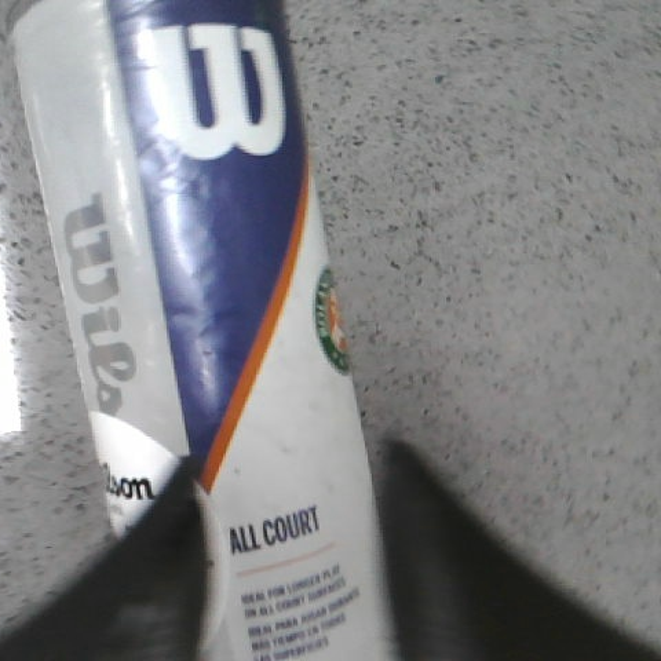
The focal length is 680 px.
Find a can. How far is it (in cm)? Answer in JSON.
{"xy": [163, 106], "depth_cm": 10.2}
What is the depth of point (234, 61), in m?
0.103
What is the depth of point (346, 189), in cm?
24.4
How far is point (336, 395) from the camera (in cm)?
11.2
